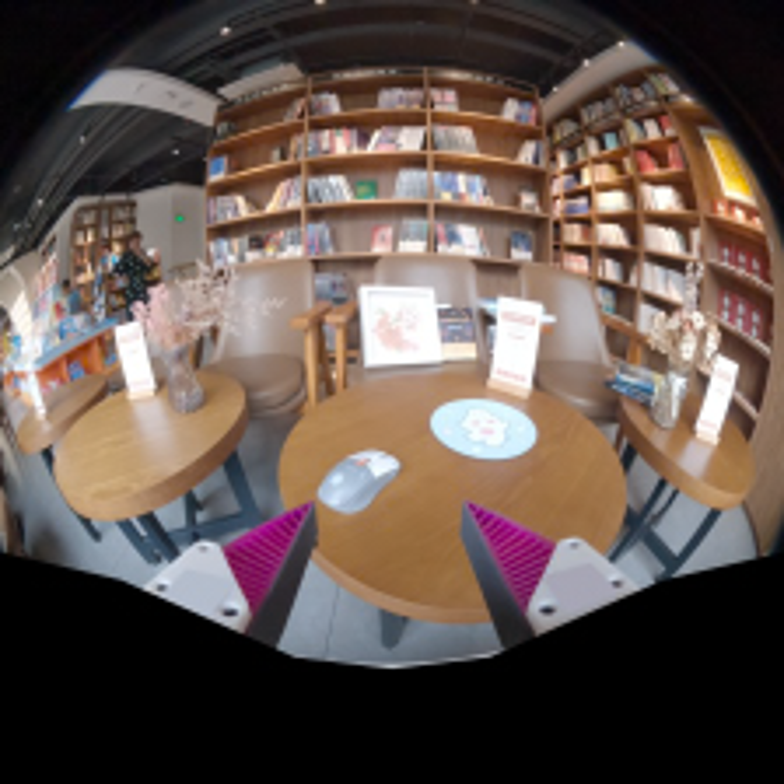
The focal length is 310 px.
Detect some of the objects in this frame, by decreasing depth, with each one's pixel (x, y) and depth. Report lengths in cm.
1. book: [379, 236], 205.8 cm
2. book: [519, 239], 192.2 cm
3. book: [365, 190], 188.4 cm
4. book: [218, 166], 151.1 cm
5. brown leather chair: [453, 281], 121.2 cm
6. brown leather chair: [278, 358], 117.9 cm
7. book: [453, 323], 116.5 cm
8. brown leather chair: [572, 365], 113.6 cm
9. white framed picture: [397, 323], 108.1 cm
10. white sign stand: [519, 323], 61.8 cm
11. glass vase: [183, 390], 55.5 cm
12. round blue mouse pad: [474, 428], 54.2 cm
13. gray computer mouse: [348, 488], 37.0 cm

